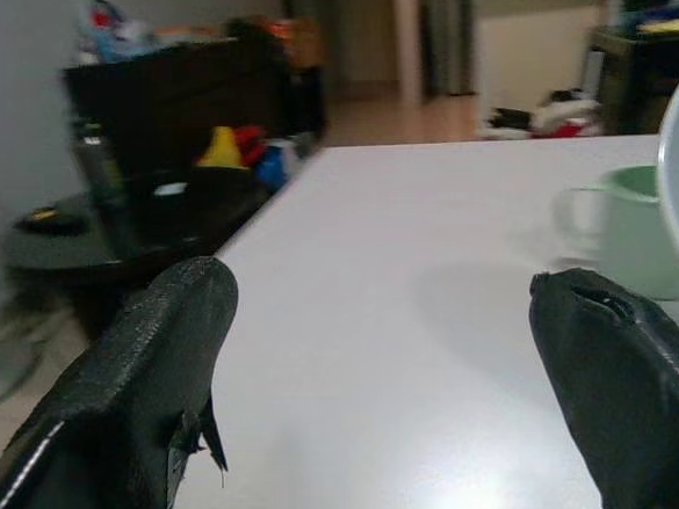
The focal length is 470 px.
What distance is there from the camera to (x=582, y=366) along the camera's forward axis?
3.20 inches

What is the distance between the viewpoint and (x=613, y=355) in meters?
0.073

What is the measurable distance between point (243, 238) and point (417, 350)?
26.7cm

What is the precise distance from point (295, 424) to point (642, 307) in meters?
0.238

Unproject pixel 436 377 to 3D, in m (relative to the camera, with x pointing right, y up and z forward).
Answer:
(0.062, -0.078, 0.303)

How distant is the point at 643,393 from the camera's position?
6.7 centimetres

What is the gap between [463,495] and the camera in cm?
23.2

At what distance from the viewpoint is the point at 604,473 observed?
0.076 meters

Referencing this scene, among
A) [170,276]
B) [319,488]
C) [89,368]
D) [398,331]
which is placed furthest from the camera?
[398,331]

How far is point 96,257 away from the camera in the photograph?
1.058 metres

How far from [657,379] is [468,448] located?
0.210 metres

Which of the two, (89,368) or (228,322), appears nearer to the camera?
(89,368)

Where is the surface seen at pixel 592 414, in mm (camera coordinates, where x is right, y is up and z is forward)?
(42, -27, 79)

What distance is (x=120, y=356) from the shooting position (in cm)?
6.4

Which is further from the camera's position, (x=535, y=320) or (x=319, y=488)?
(x=319, y=488)

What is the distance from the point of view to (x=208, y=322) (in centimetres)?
8.4

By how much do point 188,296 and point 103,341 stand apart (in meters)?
0.014

